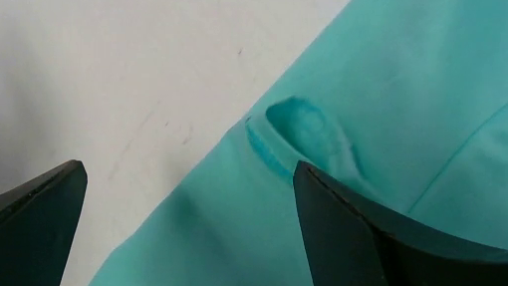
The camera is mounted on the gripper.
Is the fabric at [402, 104] leftward or rightward of the gripper?
Answer:
right
Tell me the distance from the viewpoint to the fabric at [402, 104]. In cm, please. Digits only.
Answer:
16.2
